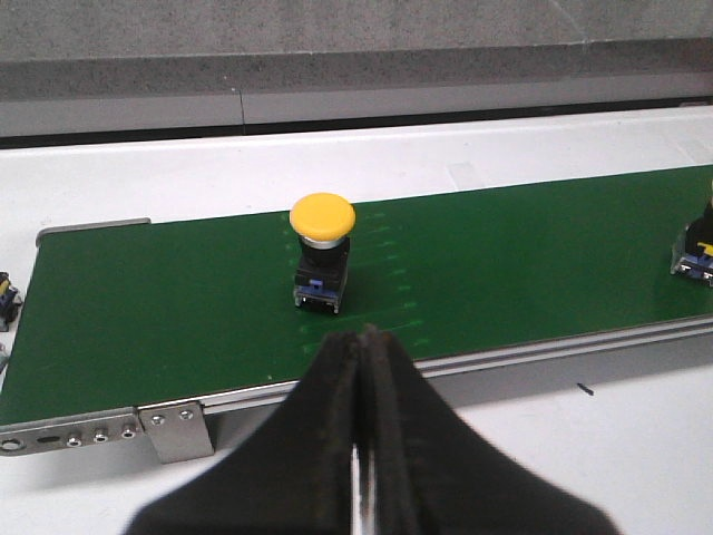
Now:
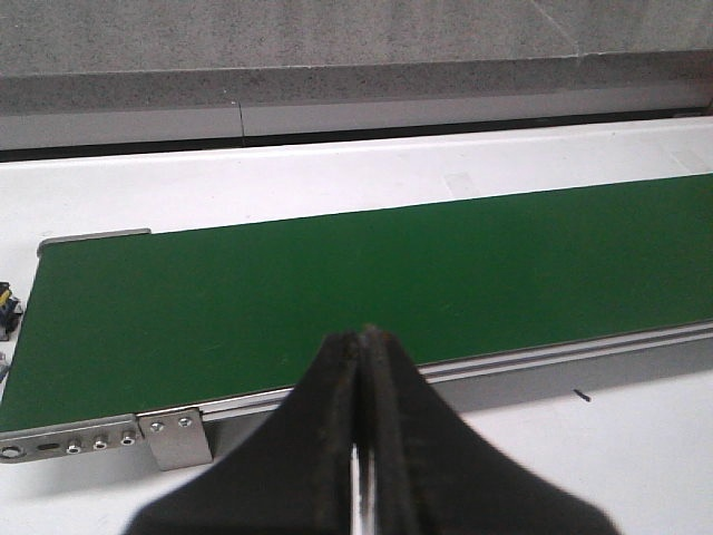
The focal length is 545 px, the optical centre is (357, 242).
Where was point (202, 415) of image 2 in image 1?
[203, 408]
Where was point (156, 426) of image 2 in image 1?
[157, 419]
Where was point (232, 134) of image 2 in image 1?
[232, 121]
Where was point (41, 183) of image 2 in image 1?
[39, 170]
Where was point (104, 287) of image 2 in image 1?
[103, 278]
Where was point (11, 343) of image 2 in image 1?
[10, 334]
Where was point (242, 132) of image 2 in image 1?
[242, 119]
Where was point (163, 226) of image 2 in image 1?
[162, 216]
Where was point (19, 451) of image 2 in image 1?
[19, 444]
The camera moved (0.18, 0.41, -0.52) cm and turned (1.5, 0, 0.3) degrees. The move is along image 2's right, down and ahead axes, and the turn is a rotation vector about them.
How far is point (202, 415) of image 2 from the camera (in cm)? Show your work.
Match in image 1: (203, 408)
Lens distortion: small
Without the rotation = (203, 408) rotated by (-1.5, 0, -0.3) degrees = (203, 425)
Shift in y = 425 - 415 = 10 px
Pixels from centre = 425 - 242 = 183 px
Depth = (focal length * move down - pixels from centre * move ahead) / shift = (545 * 0.41 - 183 * (-0.52)) / 10 = (223.45 - (-95.16)) / 10 = 318.61 / 10 = 31.9 cm
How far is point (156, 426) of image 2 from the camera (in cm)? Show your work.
Match in image 1: (157, 419)
Lens distortion: small
Without the rotation = (157, 419) rotated by (-1.5, 0, -0.3) degrees = (156, 436)
Shift in y = 436 - 426 = 10 px
Pixels from centre = 436 - 242 = 194 px
Depth = (focal length * move down - pixels from centre * move ahead) / shift = (545 * 0.41 - 194 * (-0.52)) / 10 = (223.45 - (-100.88)) / 10 = 324.33 / 10 = 32.4 cm
